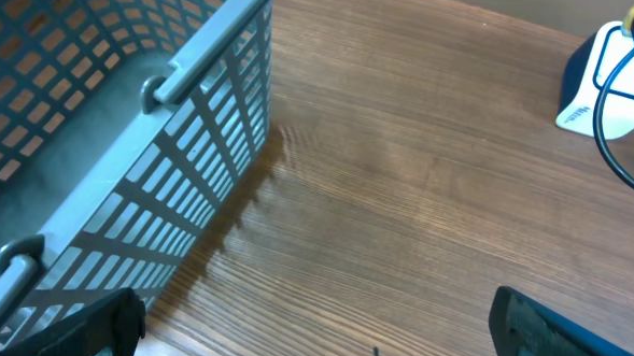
Along the viewing direction, how far away is the point at (155, 355)? I need it in centimetres. Say it as you would aloud. Thirty-eight centimetres.
Find the depth of the point at (342, 53). I need it in centimetres. Say it as you would aloud. Fifty-three centimetres.
The point at (164, 246) and the point at (62, 239): which one is nearer to the camera? The point at (62, 239).
